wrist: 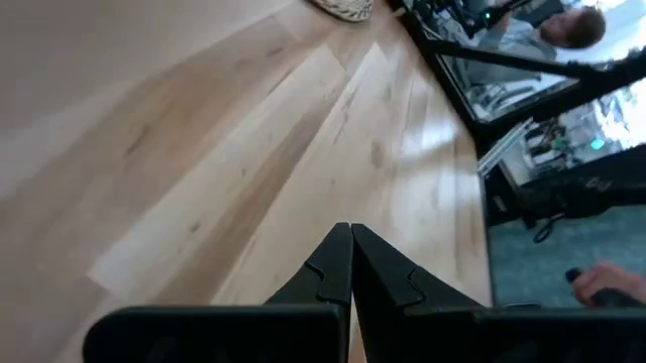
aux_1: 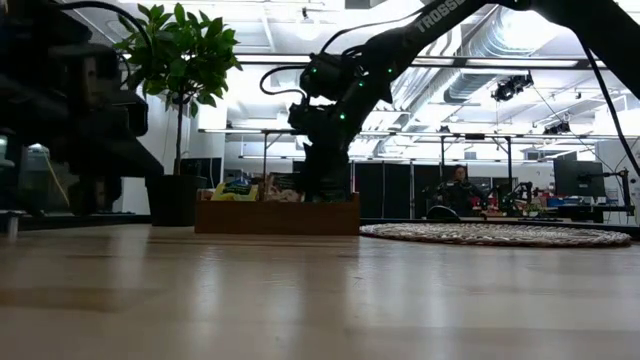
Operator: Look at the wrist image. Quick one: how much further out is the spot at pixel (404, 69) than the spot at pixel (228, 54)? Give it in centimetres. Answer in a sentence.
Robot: My estimate is 27.8 cm.
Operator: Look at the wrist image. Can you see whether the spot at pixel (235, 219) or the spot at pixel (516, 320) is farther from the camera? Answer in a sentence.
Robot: The spot at pixel (235, 219) is the more distant one.
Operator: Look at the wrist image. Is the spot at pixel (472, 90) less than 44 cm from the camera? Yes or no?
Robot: no
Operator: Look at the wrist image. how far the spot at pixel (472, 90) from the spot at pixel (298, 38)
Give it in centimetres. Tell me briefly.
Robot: About 52.3 cm apart.
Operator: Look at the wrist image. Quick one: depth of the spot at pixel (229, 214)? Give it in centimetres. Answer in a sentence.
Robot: I'd estimate 16.0 cm.
